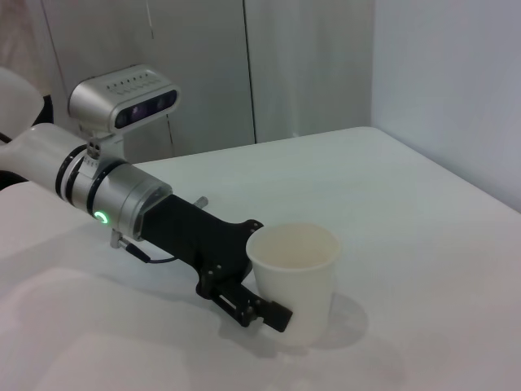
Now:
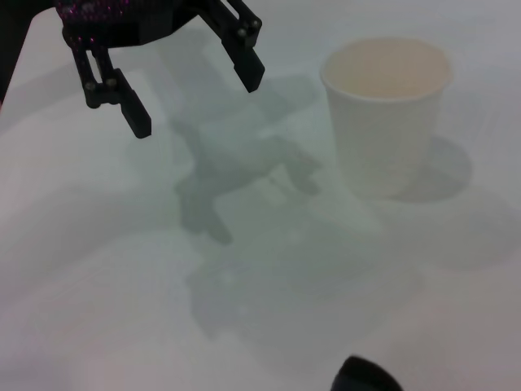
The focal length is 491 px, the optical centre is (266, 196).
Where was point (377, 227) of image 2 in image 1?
[295, 365]
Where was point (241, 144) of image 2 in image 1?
[183, 297]
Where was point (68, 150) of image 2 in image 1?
[28, 307]
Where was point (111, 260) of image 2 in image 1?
out of view
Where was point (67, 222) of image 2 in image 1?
[25, 372]
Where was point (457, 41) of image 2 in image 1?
[355, 212]
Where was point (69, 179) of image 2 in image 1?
[28, 333]
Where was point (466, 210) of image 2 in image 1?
[364, 348]
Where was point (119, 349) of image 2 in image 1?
out of view
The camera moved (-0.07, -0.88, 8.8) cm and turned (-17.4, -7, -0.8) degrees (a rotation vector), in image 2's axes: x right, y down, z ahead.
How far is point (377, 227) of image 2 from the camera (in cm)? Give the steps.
Same point in image 1: (295, 365)
Lens distortion: small
With the camera's turn undone = (295, 365) rotated by (17.4, 7, 0.8) degrees = (352, 211)
Parallax in x = 352 - 377 = -25 px
Pixels from centre = 352 - 266 = 86 px
Depth = (focal length * move right - pixels from centre * move ahead) / parallax = (491 * (-0.07) - 86 * 8.8) / (-25) = (-34.37 - 756.8) / (-25) = -791.17 / (-25) = 31.6 cm
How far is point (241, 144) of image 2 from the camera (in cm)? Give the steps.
Same point in image 1: (183, 297)
Lens distortion: small
With the camera's turn undone = (183, 297) rotated by (17.4, 7, 0.8) degrees = (245, 145)
Parallax in x = 245 - 241 = 4 px, too small to triangulate
Depth by eye: about 39.1 cm
